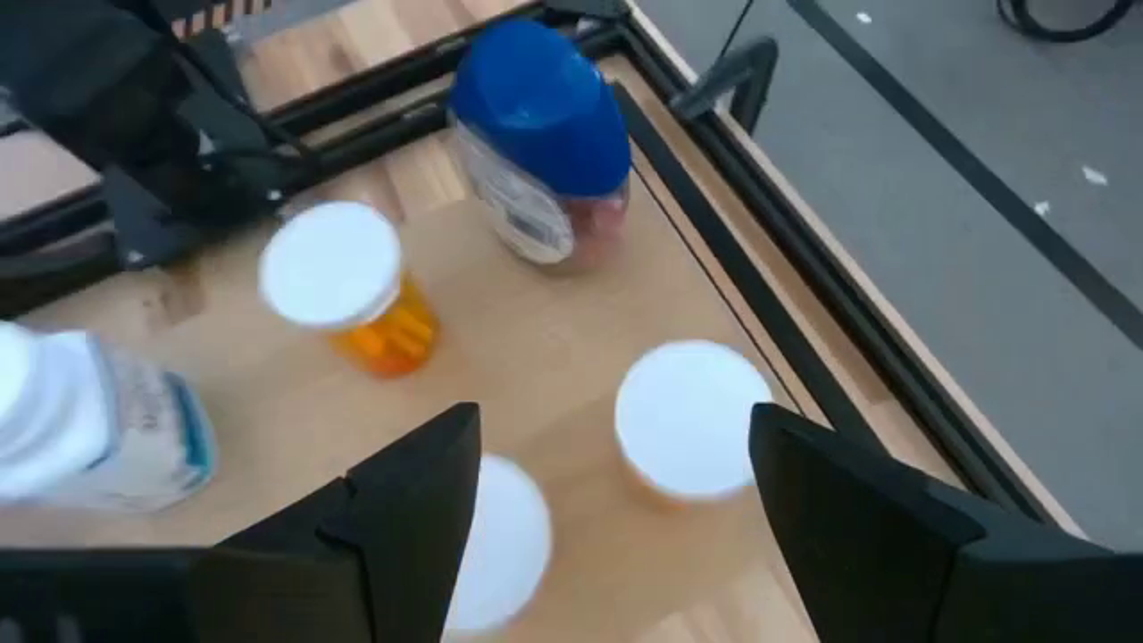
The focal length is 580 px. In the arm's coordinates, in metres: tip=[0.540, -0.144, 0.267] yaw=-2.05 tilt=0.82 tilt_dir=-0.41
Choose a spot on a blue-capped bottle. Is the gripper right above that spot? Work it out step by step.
Blue-capped bottle: at (542, 145)
Where the gripper would land: (619, 517)
Offset right in the image ≈ -0.020 m
Offset up in the image ≈ 0.099 m
Image right, in the arm's axes = (cos(yaw), sin(yaw)) = (cos(-2.05), sin(-2.05)) = (-0.461, -0.887)
Image up, in the arm's axes = (-sin(yaw), cos(yaw)) = (0.887, -0.461)
Move = offset right * image right + offset up * image up = -0.020 * (-0.461, -0.887) + 0.099 * (0.887, -0.461) = (0.097, -0.028) m
Goal = tip + move = (0.540, -0.144) + (0.097, -0.028) = (0.637, -0.172) m
Length of the move = sqrt(0.097^2 + (-0.028)^2) = 0.101 m
Lined up (within 0.02 m)? 0.101 >= 0.02, so no
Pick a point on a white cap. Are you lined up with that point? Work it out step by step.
White cap: at (331, 256)
Where the gripper would land: (619, 517)
Offset right in the image ≈ -0.091 m
Offset up in the image ≈ 0.072 m
Image right, in the arm's axes = (cos(yaw), sin(yaw)) = (cos(-2.05), sin(-2.05)) = (-0.461, -0.887)
Image up, in the arm's axes = (-sin(yaw), cos(yaw)) = (0.887, -0.461)
Move = offset right * image right + offset up * image up = -0.091 * (-0.461, -0.887) + 0.072 * (0.887, -0.461) = (0.106, 0.048) m
Goal = tip + move = (0.540, -0.144) + (0.106, 0.048) = (0.646, -0.096) m
Length of the move = sqrt(0.106^2 + 0.048^2) = 0.116 m
Lined up (within 0.02 m)? 0.116 >= 0.02, so no
